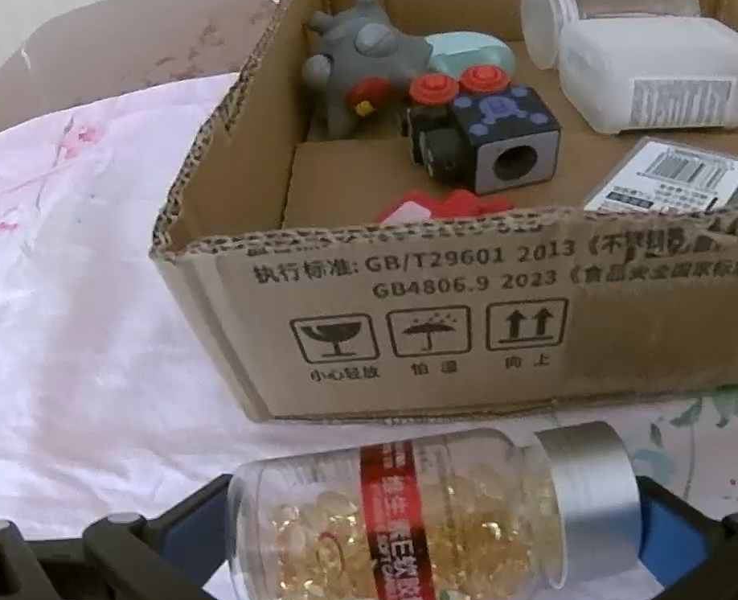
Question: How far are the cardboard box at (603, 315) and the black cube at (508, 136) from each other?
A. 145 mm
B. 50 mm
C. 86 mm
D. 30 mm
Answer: C

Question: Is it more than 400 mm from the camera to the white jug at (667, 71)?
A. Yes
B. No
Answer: B

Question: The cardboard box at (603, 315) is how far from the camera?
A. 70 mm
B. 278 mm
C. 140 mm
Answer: C

